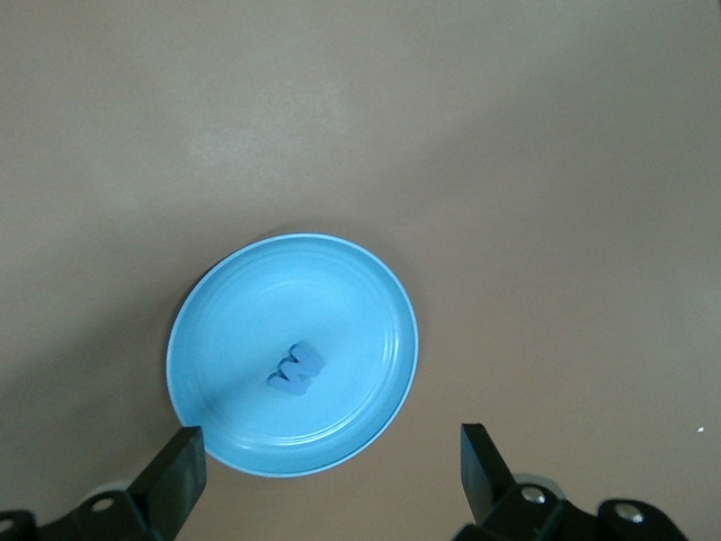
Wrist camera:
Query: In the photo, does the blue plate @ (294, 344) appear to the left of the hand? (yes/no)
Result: yes
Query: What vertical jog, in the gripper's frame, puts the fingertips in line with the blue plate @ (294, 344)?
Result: down: 22 millimeters
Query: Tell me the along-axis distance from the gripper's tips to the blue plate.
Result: 193 millimeters
